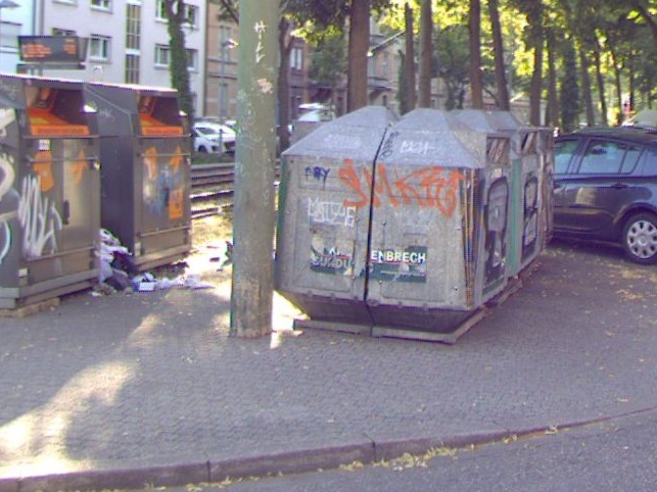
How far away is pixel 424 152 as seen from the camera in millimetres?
7027

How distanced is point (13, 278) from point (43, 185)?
82 cm

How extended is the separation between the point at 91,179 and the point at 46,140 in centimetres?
145

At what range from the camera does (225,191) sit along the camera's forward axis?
722 centimetres

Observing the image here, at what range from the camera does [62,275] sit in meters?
8.74

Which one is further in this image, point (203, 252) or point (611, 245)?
point (611, 245)

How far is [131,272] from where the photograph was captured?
9419 millimetres

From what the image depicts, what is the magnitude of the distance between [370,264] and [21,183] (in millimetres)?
2864

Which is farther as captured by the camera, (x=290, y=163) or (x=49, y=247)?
(x=49, y=247)

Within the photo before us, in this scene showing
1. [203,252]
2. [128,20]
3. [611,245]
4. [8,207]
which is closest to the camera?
[8,207]

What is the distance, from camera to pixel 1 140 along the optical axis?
7820 mm

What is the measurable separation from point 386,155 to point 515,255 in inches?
97.0

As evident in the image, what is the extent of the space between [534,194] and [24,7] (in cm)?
4418

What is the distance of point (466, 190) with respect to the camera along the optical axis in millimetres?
7129

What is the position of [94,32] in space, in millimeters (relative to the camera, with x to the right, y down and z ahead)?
(-12702, -11225, 55362)

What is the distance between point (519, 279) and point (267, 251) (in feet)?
10.5

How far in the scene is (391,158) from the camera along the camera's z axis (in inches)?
278

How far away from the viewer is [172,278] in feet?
31.1

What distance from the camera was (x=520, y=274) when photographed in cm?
991

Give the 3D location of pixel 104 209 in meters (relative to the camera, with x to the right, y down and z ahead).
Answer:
(-2.12, -0.35, 9.96)

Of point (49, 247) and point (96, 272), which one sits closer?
point (49, 247)

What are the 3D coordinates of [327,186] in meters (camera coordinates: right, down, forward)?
(0.00, -0.41, 7.27)

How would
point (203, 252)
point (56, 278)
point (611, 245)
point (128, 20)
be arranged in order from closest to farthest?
1. point (56, 278)
2. point (203, 252)
3. point (611, 245)
4. point (128, 20)
